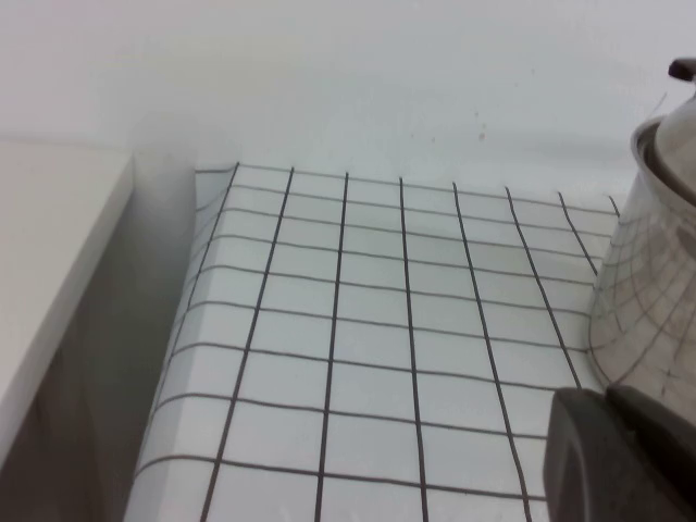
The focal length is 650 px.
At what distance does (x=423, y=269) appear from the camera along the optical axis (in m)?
0.475

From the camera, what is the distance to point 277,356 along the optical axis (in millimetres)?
378

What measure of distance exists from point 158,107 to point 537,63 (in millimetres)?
317

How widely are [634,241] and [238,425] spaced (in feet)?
0.753

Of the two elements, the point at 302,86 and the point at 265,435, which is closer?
the point at 265,435

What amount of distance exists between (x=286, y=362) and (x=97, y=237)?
0.203 meters

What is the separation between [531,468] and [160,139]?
40.4 cm

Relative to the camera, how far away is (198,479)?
30.7 centimetres

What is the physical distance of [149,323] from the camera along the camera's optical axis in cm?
66.8

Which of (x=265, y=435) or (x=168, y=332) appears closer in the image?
(x=265, y=435)

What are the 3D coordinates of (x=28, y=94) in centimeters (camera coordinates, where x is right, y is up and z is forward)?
(-25.7, 14.4, 54.1)

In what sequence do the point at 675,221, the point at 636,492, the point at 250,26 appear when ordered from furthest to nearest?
1. the point at 250,26
2. the point at 675,221
3. the point at 636,492

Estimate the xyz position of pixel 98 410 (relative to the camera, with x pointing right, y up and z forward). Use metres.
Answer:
(-0.269, -0.155, 0.726)

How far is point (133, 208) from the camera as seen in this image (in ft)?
1.964

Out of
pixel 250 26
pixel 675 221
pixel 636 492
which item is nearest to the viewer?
pixel 636 492

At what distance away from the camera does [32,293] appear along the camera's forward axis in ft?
1.348

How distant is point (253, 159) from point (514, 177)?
0.238 m

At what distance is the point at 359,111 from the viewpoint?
1.839 ft

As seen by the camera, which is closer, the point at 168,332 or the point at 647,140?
the point at 647,140

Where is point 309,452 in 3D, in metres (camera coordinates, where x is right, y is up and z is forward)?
(-0.017, -0.091, 0.326)

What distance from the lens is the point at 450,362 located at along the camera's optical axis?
1.289ft

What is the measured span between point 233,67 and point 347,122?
10.4cm

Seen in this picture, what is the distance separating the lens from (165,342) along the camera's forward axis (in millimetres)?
685
